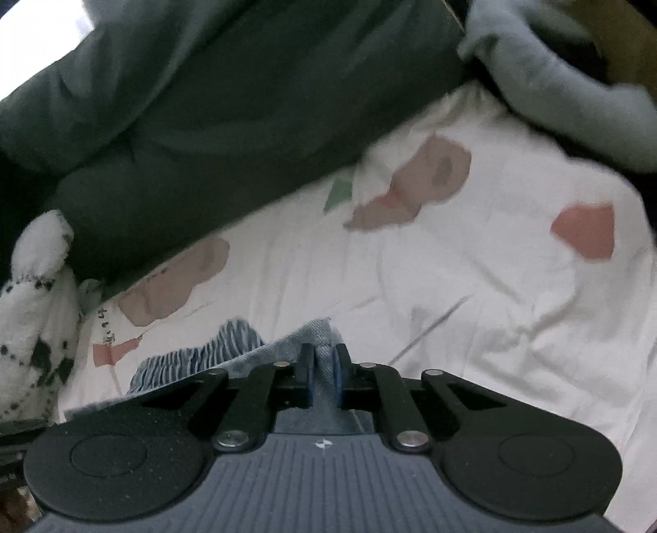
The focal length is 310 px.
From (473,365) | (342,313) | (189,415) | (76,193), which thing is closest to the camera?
(189,415)

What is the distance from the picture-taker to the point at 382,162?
0.35 metres

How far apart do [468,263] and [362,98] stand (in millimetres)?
222

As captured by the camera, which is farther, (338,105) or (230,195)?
(230,195)

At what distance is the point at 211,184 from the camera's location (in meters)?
0.37

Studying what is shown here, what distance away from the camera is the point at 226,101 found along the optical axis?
0.999 feet

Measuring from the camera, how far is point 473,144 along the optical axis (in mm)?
298

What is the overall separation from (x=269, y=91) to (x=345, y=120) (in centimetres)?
9.7

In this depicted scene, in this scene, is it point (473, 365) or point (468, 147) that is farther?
point (468, 147)

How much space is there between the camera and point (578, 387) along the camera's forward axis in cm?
17.3

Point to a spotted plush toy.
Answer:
(37, 312)

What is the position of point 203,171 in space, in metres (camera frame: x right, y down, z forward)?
(-0.163, -0.142, 0.357)

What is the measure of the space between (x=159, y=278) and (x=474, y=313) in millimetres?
402

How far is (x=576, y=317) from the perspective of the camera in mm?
200

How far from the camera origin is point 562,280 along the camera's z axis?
218 mm

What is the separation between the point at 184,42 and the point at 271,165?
200 mm

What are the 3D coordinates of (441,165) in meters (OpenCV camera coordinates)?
(0.127, -0.131, 0.312)

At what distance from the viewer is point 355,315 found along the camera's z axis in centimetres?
26.7
